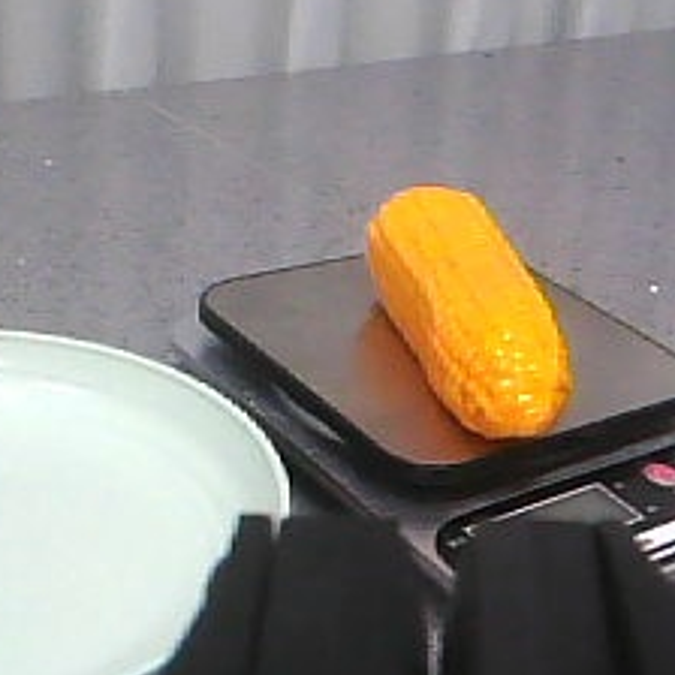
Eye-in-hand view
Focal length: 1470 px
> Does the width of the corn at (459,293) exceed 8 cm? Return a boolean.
false
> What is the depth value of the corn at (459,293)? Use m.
It's 0.464 m away.
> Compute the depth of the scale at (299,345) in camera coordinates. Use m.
0.492 m or so.
